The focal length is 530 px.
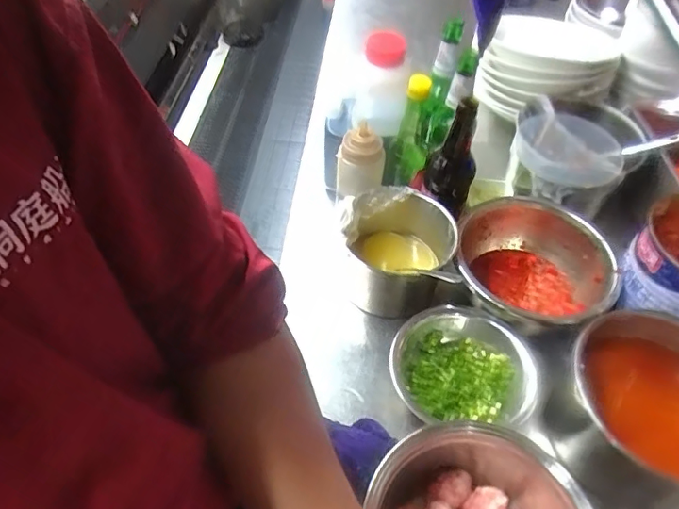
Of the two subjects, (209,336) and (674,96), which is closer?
(209,336)

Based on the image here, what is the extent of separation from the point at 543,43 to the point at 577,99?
24.1 cm

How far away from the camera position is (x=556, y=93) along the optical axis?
90.2cm

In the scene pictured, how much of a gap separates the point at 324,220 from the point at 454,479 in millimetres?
1266

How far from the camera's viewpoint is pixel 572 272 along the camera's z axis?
0.744 meters

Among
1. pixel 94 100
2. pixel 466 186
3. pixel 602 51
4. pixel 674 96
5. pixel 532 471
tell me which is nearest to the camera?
pixel 94 100

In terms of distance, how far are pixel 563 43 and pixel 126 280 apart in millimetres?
1037

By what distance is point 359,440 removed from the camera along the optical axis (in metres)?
0.570

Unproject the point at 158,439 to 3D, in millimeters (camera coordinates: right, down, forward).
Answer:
(-91, 93, 267)

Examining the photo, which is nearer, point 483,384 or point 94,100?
point 94,100

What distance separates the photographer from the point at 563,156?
776 millimetres

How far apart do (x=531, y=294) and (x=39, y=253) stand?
2.232 feet

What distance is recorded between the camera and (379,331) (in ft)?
2.338

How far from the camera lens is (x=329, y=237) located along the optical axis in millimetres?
1785

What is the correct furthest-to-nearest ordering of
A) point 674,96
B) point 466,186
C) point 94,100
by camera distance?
point 674,96
point 466,186
point 94,100

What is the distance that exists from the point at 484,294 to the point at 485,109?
1.587 feet

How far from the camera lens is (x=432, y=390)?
658mm

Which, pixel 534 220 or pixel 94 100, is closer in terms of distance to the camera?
pixel 94 100

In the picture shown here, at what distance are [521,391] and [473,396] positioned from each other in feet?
0.191

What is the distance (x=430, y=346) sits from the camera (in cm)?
68.4

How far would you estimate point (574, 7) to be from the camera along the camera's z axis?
106.3 centimetres

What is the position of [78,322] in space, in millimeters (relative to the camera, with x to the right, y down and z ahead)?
(-117, 31, 237)

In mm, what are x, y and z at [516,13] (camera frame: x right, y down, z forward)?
(355, -484, 1064)
